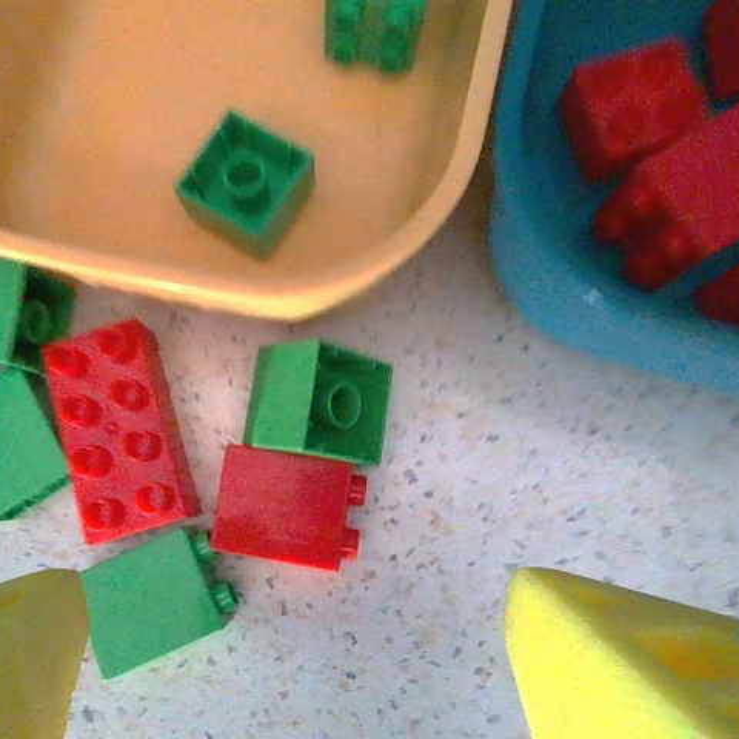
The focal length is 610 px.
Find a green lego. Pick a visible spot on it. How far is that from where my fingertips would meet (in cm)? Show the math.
Where the fingertips would meet: pixel (294, 599), depth ≈ 9.3 cm
Green lego: pixel (319, 401), depth ≈ 17.2 cm
Forward = object depth − fingertip depth = 17.2 − 9.3 = 7.9 cm
Right of the fingertips ≈ 0.8 cm
Down from the fingertips ≈ -2.7 cm
Straight-line distance = √(forward² + right² + down²) = √(7.9² + 0.8² + (-2.7)²) = 8.4 cm
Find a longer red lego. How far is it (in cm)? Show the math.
Location: (702, 193)
Edges: (668, 148), (730, 244)
Size in the image = √((730 − 668)² + (244 − 148)²) = 114 px
True size ≈ 3.1 cm
Distance from the camera = focal length × true size ÷ size in the image = 610 × 3.1 ÷ 114 = 16.6 cm
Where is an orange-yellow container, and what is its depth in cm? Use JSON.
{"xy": [31, 130], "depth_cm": 21.4}
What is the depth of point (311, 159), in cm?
18.3
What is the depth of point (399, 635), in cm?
18.0
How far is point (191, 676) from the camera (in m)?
0.184
